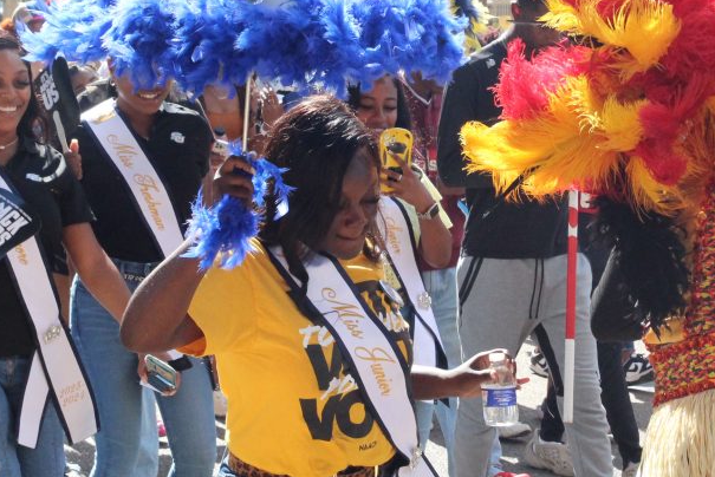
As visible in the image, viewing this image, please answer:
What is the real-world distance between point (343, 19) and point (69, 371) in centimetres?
151

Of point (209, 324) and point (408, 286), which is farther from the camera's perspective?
point (408, 286)

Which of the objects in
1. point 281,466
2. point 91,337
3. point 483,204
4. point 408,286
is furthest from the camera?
point 483,204

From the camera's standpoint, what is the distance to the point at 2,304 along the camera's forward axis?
413 cm

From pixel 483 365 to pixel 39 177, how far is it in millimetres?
1574

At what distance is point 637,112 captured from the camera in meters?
3.45

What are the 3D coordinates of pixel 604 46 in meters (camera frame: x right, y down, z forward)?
(0.58, -0.45, 3.52)

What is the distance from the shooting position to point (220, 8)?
311 cm

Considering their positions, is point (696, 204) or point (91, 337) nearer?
point (696, 204)

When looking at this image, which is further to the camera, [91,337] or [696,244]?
[91,337]

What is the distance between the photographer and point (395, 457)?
3147mm

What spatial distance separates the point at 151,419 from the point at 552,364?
64.8 inches

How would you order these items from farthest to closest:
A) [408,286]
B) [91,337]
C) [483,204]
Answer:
[483,204], [91,337], [408,286]

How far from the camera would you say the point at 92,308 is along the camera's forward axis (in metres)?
4.71

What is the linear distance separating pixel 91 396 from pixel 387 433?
1.46 meters

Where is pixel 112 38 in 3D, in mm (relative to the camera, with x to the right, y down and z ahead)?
(-510, -419, 3213)

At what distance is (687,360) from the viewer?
3521mm

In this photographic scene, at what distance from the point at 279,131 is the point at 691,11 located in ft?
3.30

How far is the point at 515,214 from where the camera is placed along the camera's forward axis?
5459 millimetres

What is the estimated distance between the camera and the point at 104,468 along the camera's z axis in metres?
4.63

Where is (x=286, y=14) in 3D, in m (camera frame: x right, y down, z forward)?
(-0.14, -0.46, 3.11)

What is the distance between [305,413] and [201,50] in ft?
2.49

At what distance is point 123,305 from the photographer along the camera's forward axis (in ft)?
13.9
